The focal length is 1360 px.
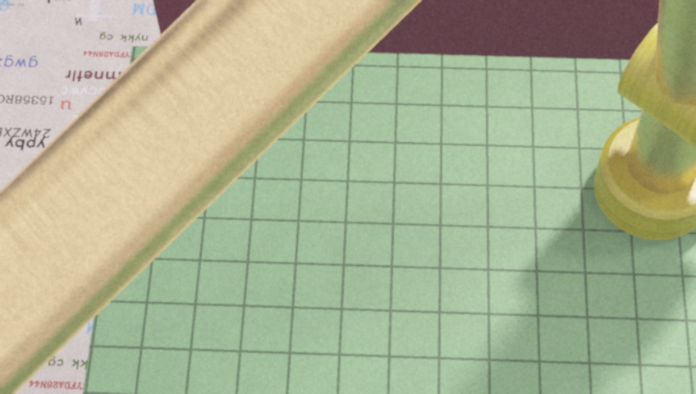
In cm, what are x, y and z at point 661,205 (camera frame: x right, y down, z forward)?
(18.4, 0.5, 79.8)

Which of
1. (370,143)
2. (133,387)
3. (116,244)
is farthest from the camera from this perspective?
(370,143)

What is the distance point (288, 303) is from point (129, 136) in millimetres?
465

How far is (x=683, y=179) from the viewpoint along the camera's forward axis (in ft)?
2.59

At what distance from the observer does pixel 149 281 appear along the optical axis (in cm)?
81.6

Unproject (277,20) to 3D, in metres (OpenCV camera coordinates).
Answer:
(-0.018, -0.046, 0.351)

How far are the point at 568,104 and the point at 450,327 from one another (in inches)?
6.91

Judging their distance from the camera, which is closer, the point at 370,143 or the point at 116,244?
the point at 116,244

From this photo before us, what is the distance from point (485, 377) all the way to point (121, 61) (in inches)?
42.48

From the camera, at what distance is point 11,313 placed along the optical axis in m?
0.35

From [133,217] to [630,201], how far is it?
0.50 metres

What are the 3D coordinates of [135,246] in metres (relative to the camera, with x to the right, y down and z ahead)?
(-0.056, 0.013, 0.359)

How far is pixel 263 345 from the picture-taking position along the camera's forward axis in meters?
0.80

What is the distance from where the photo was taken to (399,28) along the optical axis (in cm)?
104.8

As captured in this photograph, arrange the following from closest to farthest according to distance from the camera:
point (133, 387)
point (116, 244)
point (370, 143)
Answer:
point (116, 244) < point (133, 387) < point (370, 143)

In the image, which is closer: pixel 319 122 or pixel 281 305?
pixel 281 305

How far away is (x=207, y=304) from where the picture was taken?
809 millimetres

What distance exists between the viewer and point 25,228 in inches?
13.85

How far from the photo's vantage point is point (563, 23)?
1.03 m

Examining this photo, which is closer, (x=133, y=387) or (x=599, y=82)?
(x=133, y=387)

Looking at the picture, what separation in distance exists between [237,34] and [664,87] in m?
0.41

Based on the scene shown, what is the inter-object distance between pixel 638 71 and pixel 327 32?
40.2 centimetres

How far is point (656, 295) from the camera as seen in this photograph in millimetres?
808
